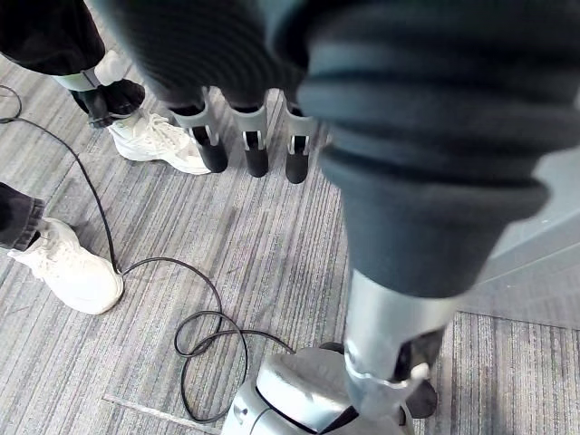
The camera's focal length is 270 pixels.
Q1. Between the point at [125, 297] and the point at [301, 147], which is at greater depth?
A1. point at [125, 297]

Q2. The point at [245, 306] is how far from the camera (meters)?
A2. 0.515

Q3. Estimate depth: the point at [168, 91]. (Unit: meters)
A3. 0.087

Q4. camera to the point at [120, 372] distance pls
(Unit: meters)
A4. 0.488

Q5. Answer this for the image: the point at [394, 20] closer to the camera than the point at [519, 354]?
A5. yep

